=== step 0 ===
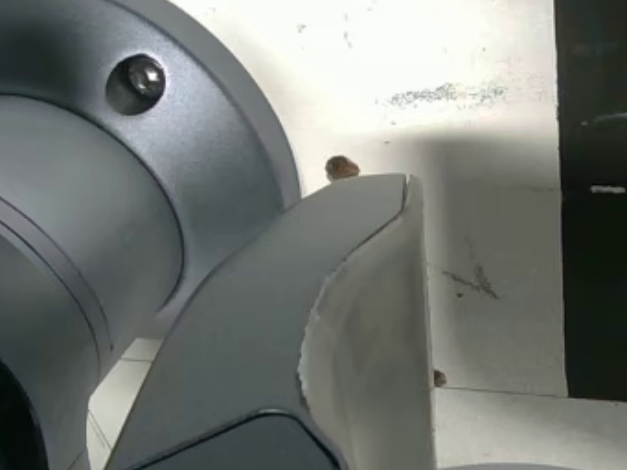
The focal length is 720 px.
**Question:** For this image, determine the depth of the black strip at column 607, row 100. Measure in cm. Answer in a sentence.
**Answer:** The distance from the camera to the black strip at column 607, row 100 comes out to 14.3 cm.

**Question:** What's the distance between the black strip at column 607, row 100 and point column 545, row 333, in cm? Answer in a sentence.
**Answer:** Taking depth into account, the black strip at column 607, row 100 and point column 545, row 333 are 6.8 cm apart.

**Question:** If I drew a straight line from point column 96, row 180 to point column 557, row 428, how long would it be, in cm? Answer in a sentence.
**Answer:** As the crow flies, point column 96, row 180 to point column 557, row 428 is 14.3 cm.

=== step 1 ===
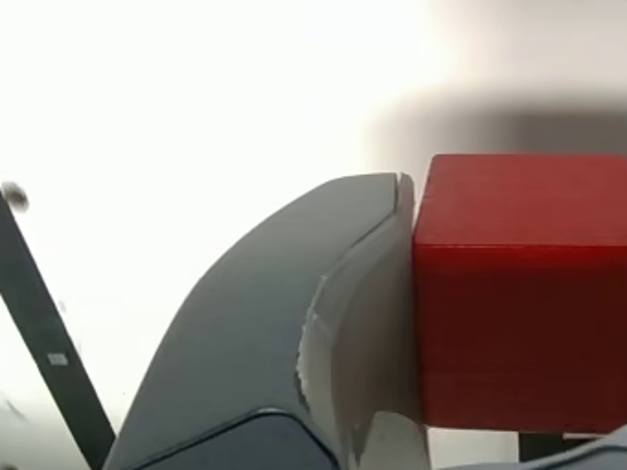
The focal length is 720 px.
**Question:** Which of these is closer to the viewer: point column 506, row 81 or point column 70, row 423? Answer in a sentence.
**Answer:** Between point column 70, row 423 and point column 506, row 81, the nearer to the camera turns out to be point column 506, row 81.

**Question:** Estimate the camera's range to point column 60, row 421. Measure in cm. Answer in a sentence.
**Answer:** In camera coordinates, point column 60, row 421 has a depth of 31.9 cm.

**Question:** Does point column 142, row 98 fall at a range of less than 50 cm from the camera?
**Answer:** Yes.

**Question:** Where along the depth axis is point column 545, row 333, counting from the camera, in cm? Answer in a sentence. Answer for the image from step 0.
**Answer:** In camera coordinates, point column 545, row 333 has a depth of 18.4 cm.

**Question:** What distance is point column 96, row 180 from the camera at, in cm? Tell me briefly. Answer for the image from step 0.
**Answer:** Point column 96, row 180 is at a depth of 15.7 cm.

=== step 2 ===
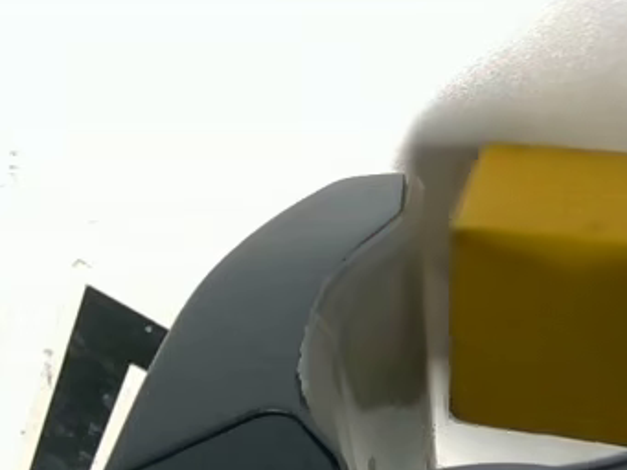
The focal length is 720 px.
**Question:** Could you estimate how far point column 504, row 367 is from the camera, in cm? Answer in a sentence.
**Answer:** Relative to the camera, point column 504, row 367 sits at a depth of 11.7 cm.

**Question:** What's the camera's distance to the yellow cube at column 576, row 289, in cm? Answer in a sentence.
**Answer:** Measured from the camera, the yellow cube at column 576, row 289 is 10.8 cm away.

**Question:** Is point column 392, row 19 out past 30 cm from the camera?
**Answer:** No.

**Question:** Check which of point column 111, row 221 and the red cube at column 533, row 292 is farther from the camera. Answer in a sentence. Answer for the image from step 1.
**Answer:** Of the pair point column 111, row 221 and the red cube at column 533, row 292, the one farther out is point column 111, row 221.

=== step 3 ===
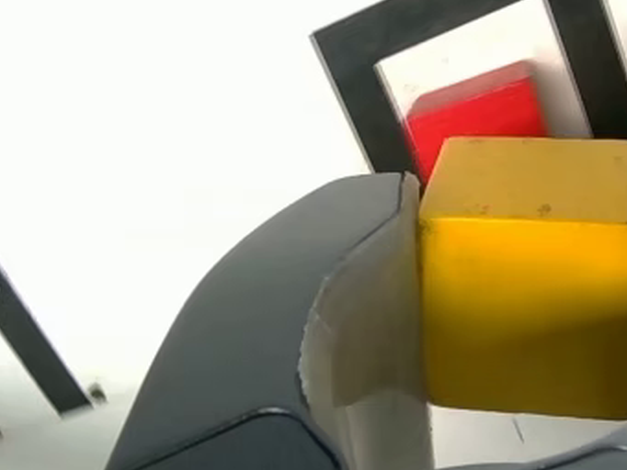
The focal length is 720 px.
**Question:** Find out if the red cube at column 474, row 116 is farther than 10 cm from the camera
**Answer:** Yes.

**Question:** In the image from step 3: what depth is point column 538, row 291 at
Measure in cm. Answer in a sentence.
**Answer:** The distance between the lens and point column 538, row 291 is 11.1 cm.

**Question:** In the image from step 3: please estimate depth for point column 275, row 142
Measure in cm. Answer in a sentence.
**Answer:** Relative to the camera, point column 275, row 142 sits at a depth of 27.6 cm.

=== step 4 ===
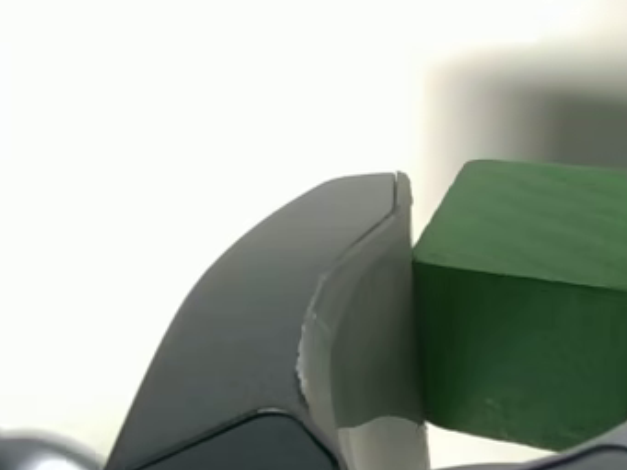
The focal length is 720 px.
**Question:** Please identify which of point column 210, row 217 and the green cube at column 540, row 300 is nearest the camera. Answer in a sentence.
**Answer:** Looking at point column 210, row 217 and the green cube at column 540, row 300, what sits nearer the lens is the green cube at column 540, row 300.

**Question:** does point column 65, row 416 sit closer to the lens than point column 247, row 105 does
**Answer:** No.

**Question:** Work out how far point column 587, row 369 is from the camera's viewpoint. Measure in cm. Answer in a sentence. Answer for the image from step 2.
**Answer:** The picture puts point column 587, row 369 at a depth of 11.2 cm.

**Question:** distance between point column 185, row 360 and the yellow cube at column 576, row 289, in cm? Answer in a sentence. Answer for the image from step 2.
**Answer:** Taking depth into account, point column 185, row 360 and the yellow cube at column 576, row 289 are 6.0 cm apart.

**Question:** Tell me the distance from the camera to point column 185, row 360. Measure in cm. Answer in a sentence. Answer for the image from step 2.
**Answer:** Seen from the camera, point column 185, row 360 lies at a depth of 8.6 cm.

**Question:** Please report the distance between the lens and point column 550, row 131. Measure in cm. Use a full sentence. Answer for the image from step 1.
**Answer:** The distance from the camera to point column 550, row 131 comes out to 21.1 cm.

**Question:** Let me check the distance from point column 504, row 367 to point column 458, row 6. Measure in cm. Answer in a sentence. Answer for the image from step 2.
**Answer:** The 3D distance between point column 504, row 367 and point column 458, row 6 comes to 6.9 cm.

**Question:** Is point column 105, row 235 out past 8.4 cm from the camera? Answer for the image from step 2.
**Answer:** Yes.

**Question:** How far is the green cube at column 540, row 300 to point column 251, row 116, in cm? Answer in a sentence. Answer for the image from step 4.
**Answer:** The estimated distance from point column 251, row 116 to the green cube at column 540, row 300 is 15.7 cm.

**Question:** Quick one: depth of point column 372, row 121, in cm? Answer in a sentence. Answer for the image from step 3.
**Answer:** Judging by eye, point column 372, row 121 is 26.3 cm from the camera.

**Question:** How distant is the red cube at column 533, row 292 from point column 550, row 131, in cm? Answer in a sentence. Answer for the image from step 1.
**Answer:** The actual distance between point column 550, row 131 and the red cube at column 533, row 292 is close to 11.7 cm.

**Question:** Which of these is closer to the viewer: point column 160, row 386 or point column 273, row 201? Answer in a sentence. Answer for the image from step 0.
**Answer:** Of point column 160, row 386 and point column 273, row 201, nearest the camera position is point column 160, row 386.

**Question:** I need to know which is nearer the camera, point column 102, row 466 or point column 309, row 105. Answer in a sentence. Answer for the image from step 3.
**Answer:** From the camera's viewpoint, the closer of point column 102, row 466 and point column 309, row 105 is point column 309, row 105.

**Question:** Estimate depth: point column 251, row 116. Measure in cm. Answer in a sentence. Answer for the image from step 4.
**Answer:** Looking through the camera, point column 251, row 116 is about 24.4 cm away.

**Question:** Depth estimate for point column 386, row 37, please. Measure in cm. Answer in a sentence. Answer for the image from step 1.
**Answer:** Relative to the camera, point column 386, row 37 sits at a depth of 20.7 cm.

